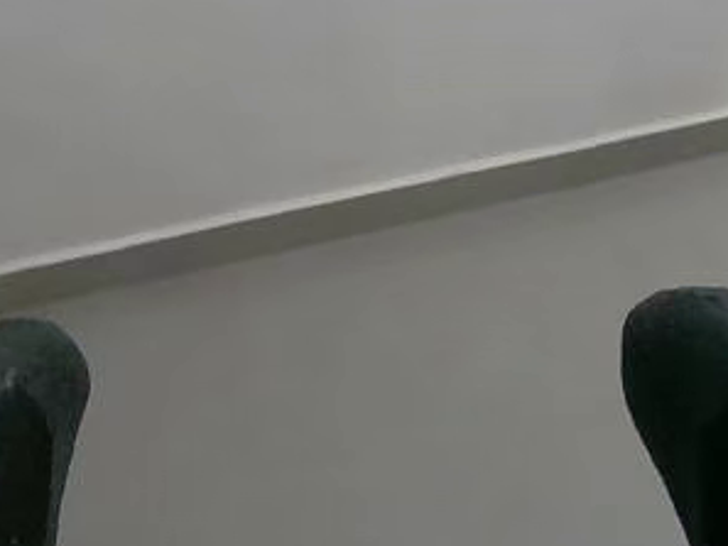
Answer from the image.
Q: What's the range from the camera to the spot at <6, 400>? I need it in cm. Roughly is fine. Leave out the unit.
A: 8
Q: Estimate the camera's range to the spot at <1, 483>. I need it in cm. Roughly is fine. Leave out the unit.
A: 7
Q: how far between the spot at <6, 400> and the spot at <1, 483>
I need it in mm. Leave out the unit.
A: 7
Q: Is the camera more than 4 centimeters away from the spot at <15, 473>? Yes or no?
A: yes
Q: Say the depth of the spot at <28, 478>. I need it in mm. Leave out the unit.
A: 80
